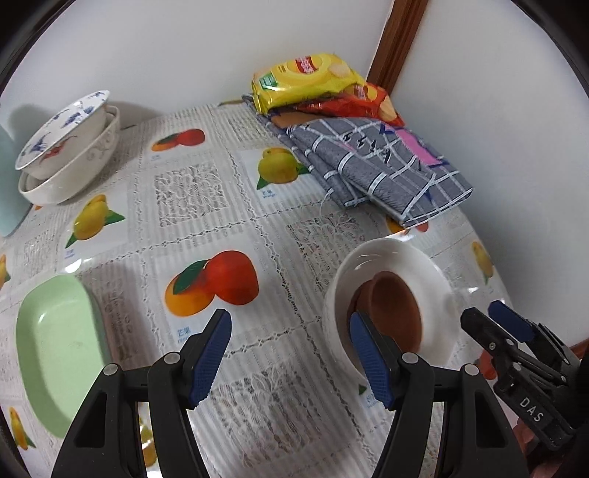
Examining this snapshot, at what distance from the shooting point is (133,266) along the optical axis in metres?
0.180

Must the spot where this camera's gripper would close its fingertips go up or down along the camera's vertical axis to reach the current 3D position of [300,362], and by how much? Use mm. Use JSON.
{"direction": "down", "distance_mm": 53}

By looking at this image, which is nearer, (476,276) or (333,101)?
(476,276)

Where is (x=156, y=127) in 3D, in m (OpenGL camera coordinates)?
(-0.228, 0.219, -0.289)

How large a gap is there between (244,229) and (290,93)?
0.239 metres

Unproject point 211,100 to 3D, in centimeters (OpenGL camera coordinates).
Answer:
(-15.6, 30.5, -34.7)

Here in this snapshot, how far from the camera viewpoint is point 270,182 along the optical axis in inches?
10.14

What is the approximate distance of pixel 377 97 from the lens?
31.9 centimetres

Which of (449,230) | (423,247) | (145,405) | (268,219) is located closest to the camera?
(145,405)

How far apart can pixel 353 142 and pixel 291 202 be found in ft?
0.420

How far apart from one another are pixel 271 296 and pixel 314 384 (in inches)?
3.34

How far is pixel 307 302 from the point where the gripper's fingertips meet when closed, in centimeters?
6.8

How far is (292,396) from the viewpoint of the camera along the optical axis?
0.514ft

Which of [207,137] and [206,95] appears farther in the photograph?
[206,95]

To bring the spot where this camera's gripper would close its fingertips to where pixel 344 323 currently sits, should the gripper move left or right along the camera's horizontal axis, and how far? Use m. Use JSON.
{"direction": "right", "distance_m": 0.037}

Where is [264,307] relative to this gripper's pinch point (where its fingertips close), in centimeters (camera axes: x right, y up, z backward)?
(-2.2, -0.9, -5.7)

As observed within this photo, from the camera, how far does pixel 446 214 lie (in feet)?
0.965

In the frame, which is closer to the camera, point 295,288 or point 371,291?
point 371,291

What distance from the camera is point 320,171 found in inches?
9.98

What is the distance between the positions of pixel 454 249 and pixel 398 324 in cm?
19.5

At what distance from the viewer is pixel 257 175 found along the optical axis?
0.258 metres

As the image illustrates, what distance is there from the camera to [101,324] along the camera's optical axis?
147 mm

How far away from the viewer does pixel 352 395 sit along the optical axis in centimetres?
16.2

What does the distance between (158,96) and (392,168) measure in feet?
1.370

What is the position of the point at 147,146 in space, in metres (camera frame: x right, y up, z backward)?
(-0.215, 0.164, -0.260)

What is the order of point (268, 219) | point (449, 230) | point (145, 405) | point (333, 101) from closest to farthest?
point (145, 405) < point (268, 219) < point (449, 230) < point (333, 101)

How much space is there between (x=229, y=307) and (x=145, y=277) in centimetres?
8.5
